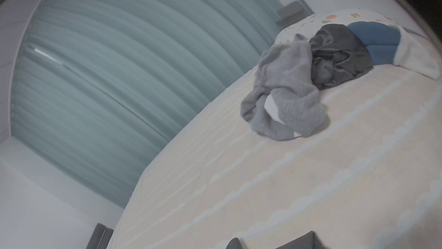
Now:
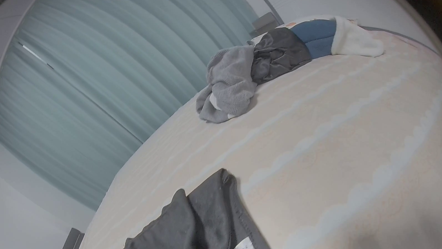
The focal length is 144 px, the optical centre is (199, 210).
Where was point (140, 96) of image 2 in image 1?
[164, 92]
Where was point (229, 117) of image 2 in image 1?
[295, 136]
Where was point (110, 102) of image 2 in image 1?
[133, 99]
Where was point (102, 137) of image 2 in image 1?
[126, 135]
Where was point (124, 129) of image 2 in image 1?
[149, 126]
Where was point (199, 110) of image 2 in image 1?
[246, 117]
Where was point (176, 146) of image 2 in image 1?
[220, 160]
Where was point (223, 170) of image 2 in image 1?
[313, 235]
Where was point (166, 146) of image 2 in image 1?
[204, 154]
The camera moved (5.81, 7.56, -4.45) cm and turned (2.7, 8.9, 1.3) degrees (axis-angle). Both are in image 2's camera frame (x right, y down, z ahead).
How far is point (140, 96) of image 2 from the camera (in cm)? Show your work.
Match in image 1: (164, 92)
Lens distortion: too large to triangulate
Depth by eye ≈ 109.4 cm
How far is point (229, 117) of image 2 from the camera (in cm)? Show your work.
Match in image 1: (295, 136)
Lens distortion: too large to triangulate
Depth by eye ≈ 25.7 cm
